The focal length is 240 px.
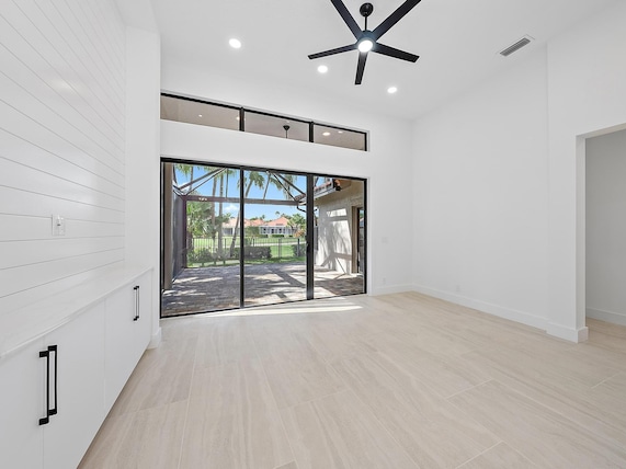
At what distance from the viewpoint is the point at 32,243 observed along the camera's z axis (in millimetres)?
1393

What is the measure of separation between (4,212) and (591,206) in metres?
6.25

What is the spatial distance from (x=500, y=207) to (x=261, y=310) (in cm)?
412

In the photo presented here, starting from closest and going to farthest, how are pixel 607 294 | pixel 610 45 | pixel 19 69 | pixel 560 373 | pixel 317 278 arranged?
pixel 19 69, pixel 560 373, pixel 610 45, pixel 607 294, pixel 317 278

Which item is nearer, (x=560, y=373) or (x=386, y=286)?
(x=560, y=373)

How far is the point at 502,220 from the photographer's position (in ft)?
12.3

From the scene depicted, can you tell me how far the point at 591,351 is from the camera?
2.63 metres

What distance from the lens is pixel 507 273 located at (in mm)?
3678

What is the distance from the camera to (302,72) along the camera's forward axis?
3865 mm

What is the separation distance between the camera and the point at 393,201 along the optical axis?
5212 millimetres

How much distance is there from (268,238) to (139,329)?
93.1 inches

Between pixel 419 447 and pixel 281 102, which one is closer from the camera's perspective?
pixel 419 447

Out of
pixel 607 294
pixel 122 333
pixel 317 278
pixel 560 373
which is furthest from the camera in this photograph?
pixel 317 278

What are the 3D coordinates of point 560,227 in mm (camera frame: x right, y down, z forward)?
(3096, -90, 3010)

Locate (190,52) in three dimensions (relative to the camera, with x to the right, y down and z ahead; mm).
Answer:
(-1710, -2554, 3442)

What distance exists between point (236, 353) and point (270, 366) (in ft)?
1.59

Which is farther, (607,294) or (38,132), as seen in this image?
(607,294)

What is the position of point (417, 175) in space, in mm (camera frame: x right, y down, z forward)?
(2281, -1281, 5302)

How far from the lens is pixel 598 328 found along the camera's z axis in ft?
10.7

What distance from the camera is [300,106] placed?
4.35m

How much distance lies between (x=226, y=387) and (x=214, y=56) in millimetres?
4154

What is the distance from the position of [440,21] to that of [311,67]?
174 cm

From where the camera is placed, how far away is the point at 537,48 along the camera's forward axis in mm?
3270
